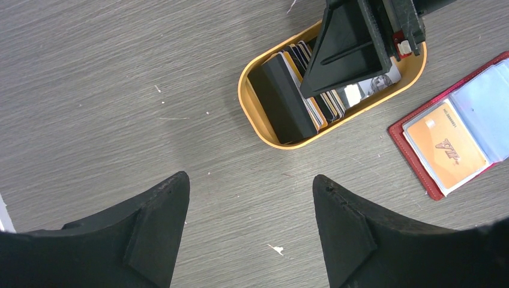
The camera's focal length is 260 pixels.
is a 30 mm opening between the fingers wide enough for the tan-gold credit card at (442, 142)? no
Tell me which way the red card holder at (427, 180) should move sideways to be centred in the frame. left
